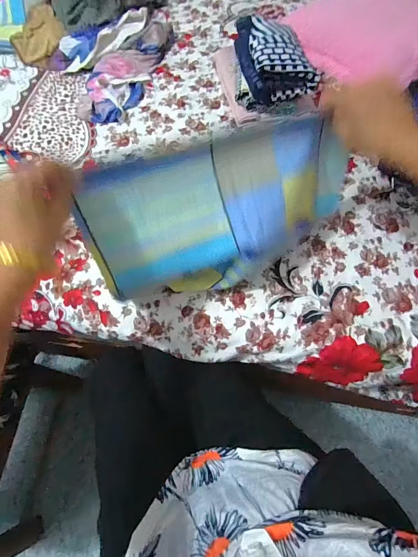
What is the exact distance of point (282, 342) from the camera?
432mm

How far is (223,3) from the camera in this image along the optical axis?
80.9cm

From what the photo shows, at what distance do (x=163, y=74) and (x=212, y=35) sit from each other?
0.191 m

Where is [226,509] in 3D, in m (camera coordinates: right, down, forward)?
(0.019, 0.257, 0.337)

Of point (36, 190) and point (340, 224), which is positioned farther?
point (340, 224)

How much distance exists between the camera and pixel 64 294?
1.484 feet

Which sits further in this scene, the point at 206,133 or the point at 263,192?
the point at 206,133

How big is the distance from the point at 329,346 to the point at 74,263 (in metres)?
0.401

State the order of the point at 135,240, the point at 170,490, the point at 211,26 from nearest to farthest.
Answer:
the point at 135,240
the point at 170,490
the point at 211,26

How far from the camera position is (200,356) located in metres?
0.464

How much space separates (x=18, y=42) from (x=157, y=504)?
0.934 m

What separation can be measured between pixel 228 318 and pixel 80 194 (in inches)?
9.94

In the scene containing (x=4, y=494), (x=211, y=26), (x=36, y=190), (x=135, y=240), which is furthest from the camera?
(x=211, y=26)

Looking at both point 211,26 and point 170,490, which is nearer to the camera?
point 170,490

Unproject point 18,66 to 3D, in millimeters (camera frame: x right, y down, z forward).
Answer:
(-426, -473, 674)

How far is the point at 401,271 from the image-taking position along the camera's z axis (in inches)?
18.47

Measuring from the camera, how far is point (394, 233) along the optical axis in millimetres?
501

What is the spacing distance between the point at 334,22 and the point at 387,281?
0.666m

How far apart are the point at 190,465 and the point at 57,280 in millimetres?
330

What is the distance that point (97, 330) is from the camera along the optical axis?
0.453 m

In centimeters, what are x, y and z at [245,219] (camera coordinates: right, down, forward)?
(4.6, -7.3, 37.3)

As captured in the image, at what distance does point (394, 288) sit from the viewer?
17.99 inches

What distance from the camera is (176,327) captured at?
0.445m
